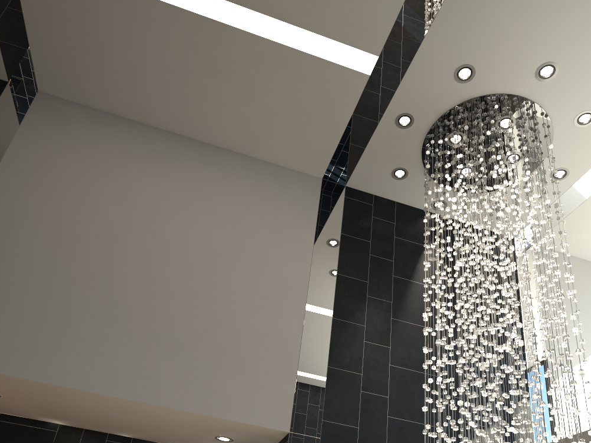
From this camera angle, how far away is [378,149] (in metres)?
5.91

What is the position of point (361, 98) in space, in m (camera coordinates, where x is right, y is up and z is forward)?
(0.65, 1.18, 5.46)

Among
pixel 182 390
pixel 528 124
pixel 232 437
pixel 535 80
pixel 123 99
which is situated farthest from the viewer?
pixel 123 99

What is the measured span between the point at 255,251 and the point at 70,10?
272 cm

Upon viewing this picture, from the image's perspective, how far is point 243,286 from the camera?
5112 mm

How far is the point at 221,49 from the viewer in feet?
17.3

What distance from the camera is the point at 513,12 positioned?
469cm

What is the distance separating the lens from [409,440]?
15.0ft

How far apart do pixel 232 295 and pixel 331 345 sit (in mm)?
1109

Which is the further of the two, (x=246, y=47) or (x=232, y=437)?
(x=246, y=47)

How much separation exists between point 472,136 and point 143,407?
4.09m

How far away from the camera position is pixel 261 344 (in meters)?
4.77

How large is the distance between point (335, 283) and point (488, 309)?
5.36ft

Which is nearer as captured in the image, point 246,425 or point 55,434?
point 246,425

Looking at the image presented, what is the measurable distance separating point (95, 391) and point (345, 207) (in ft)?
11.3

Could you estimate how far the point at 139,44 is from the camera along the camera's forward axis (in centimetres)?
534

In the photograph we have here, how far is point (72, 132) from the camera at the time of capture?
5691mm

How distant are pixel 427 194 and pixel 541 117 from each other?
49.9 inches

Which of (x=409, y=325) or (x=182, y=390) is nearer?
(x=182, y=390)

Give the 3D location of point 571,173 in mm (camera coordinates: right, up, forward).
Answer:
(3021, 506, 5813)

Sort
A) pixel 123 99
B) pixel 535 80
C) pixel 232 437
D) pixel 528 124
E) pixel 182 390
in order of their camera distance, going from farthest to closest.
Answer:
pixel 123 99 > pixel 528 124 > pixel 535 80 > pixel 232 437 > pixel 182 390

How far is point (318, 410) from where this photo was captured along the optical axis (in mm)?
4504

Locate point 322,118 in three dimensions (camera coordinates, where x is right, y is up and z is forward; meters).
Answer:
(0.28, 1.04, 5.70)
